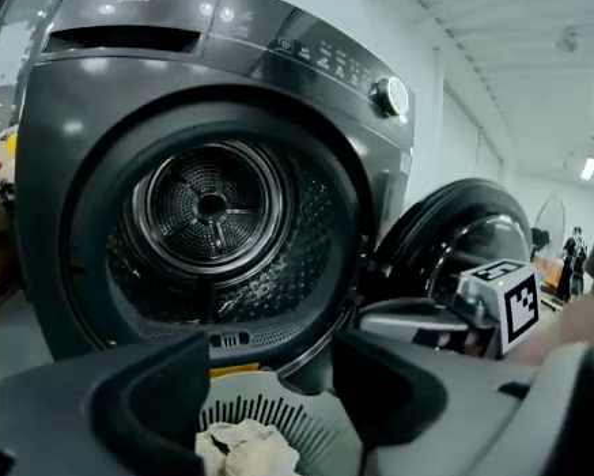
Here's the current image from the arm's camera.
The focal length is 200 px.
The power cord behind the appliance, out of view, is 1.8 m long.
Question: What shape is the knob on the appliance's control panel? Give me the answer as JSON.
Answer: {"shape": "round"}

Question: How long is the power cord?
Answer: 1.8 m

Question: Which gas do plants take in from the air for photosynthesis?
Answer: Carbon dioxide

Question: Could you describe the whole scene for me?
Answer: A dark front-loading laundry machine stands with its round door swung open to the right, showing an empty-looking metal interior. In the foreground, dark gripper jaws frame a pale slotted container with crumpled fabric in it. Behind is a bright room with white walls and a white ceiling.

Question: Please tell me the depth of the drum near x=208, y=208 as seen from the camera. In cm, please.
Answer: 65.3 cm

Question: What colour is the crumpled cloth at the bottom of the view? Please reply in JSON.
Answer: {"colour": "cream"}

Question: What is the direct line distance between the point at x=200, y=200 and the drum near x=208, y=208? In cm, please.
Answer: 4.0 cm

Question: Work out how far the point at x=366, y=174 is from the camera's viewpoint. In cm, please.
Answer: 30.2 cm

